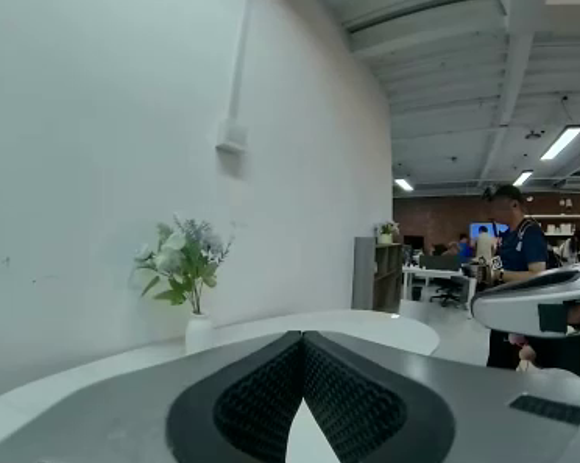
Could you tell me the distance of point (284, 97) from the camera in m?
0.862

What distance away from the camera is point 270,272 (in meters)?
0.848

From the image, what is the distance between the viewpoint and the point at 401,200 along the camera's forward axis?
448.9 cm

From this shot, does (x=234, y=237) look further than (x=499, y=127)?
No

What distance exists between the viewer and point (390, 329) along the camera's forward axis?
68.7 centimetres

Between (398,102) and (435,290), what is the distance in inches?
139.84

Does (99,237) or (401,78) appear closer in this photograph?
(99,237)

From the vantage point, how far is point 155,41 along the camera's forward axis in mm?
451

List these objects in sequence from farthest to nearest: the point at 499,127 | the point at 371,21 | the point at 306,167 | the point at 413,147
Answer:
the point at 413,147
the point at 499,127
the point at 371,21
the point at 306,167

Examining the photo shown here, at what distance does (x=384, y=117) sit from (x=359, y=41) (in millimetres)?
827

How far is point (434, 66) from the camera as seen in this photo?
1.557m

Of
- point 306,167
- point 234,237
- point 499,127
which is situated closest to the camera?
point 234,237

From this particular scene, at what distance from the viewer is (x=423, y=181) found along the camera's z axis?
3.984 m

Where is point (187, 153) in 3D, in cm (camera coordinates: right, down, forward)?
(-27.0, -20.4, 57.5)

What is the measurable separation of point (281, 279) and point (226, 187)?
1.350 feet

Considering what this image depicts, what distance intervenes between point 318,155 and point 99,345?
3.482 feet

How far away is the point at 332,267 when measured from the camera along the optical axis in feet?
4.030

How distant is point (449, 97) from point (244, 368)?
9.408ft

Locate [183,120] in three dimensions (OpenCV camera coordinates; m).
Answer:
(-0.283, -0.289, 0.554)

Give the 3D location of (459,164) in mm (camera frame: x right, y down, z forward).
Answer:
(3019, -1169, 3566)

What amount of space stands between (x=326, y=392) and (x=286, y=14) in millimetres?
1290

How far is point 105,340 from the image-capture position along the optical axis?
426 millimetres

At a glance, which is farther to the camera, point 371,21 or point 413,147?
point 413,147
